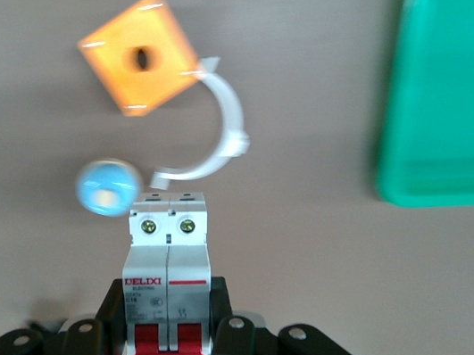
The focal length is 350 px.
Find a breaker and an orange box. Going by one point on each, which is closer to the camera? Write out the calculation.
Breaker: at (166, 276), depth: about 14.2 cm
Orange box: at (142, 56), depth: about 30.4 cm
Compare the depths: 14.2 < 30.4
Closer to the camera: breaker
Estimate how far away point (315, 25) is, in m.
0.355
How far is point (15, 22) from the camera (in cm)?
33.7
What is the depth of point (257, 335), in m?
0.116
